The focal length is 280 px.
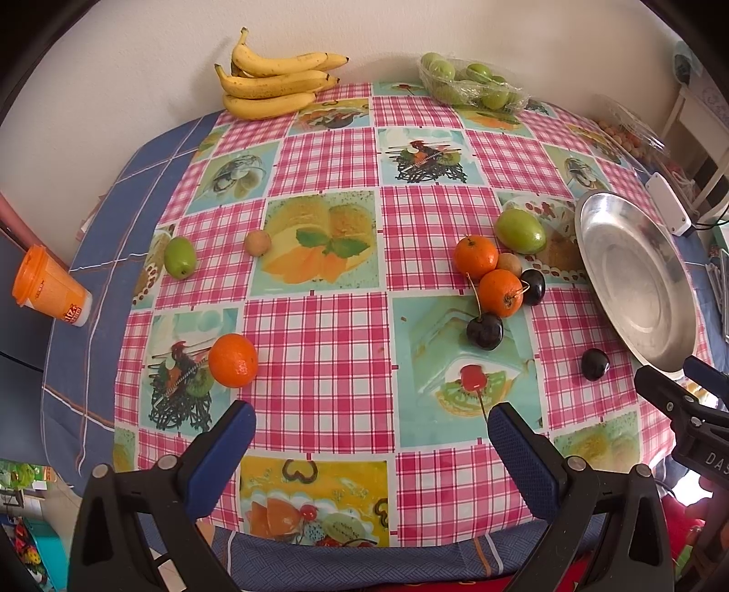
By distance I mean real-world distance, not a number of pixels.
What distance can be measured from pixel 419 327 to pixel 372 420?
80mm

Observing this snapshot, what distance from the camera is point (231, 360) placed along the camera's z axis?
0.181 m

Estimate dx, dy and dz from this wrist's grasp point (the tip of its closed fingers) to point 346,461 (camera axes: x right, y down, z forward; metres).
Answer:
(-0.017, 0.067, 0.053)

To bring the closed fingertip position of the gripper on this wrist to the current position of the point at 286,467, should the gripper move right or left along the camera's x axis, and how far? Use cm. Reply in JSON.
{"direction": "left", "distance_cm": 6.2}

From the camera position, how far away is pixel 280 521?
165 mm

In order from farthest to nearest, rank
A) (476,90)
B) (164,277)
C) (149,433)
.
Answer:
(476,90) → (164,277) → (149,433)

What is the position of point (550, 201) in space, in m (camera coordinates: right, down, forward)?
(0.216, -0.142, 0.262)

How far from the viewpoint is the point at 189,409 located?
7.92 inches

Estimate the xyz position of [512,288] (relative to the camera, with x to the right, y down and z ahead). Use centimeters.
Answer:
(10.7, -2.4, 19.0)

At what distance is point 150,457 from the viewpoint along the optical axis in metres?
0.184

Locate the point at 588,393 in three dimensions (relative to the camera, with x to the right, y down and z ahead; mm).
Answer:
(195, 64, 187)

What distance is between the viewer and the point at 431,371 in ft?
0.672

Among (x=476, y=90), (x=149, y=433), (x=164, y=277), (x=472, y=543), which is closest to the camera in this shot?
(x=472, y=543)

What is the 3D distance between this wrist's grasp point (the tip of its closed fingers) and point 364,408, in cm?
7.3

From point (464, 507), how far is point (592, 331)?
0.196 meters

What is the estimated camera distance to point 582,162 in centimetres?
29.4

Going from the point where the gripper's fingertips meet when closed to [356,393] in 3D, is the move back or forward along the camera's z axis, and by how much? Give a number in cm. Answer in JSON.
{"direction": "forward", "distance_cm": 7.1}

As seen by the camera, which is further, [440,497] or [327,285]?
[327,285]

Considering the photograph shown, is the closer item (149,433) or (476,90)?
(149,433)

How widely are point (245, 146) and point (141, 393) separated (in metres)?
0.355

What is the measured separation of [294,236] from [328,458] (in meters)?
0.202

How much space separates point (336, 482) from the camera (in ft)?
0.581

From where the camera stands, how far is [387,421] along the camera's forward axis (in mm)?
193

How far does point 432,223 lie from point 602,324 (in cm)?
20.2

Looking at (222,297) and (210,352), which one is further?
(222,297)

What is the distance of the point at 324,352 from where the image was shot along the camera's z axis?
214mm

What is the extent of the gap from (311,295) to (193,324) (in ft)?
0.402
